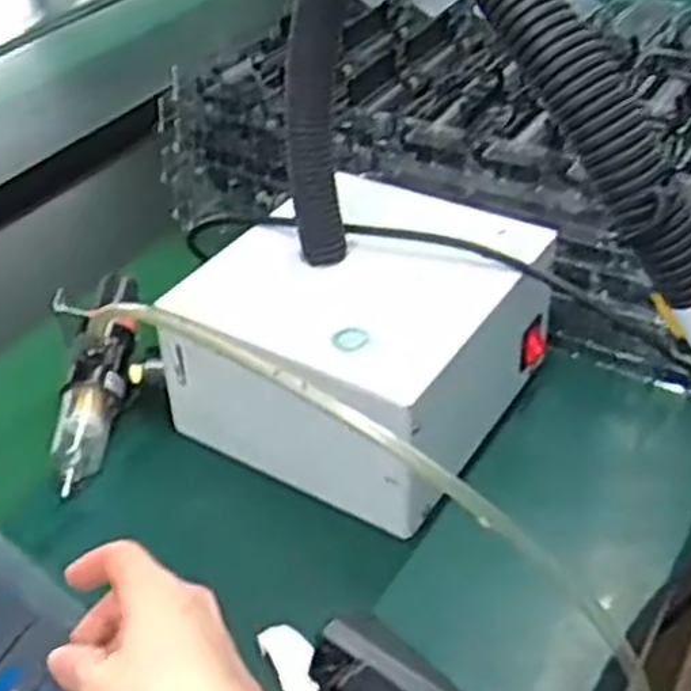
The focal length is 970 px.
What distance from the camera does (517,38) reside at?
359mm

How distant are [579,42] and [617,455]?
1.035 ft

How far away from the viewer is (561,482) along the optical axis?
1.893 ft

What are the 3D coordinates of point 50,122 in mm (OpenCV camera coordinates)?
(-348, -263, 1122)

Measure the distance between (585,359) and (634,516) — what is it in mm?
140

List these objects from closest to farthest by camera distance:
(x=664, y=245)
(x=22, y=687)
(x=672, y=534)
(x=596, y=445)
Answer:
(x=664, y=245) < (x=22, y=687) < (x=672, y=534) < (x=596, y=445)

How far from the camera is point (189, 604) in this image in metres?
0.41

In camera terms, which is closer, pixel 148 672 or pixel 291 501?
pixel 148 672

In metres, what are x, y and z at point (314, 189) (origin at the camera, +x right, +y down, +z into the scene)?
(-0.019, -0.092, 0.564)

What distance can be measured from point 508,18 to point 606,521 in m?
0.31

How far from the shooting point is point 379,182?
66.3cm

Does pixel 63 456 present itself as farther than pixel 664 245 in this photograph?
Yes

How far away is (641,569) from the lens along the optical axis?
521 millimetres

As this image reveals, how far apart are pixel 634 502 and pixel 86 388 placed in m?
0.33

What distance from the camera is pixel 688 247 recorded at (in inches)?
14.16

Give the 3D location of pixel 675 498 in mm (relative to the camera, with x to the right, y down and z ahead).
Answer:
(184, 85, 553)

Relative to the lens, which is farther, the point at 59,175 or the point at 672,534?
the point at 59,175

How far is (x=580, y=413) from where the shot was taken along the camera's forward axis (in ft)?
2.08

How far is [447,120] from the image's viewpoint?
661 millimetres

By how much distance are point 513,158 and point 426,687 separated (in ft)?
1.21

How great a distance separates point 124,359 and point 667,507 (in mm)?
335

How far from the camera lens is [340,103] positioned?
2.301 feet

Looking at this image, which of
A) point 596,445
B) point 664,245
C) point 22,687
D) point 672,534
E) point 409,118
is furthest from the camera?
point 409,118
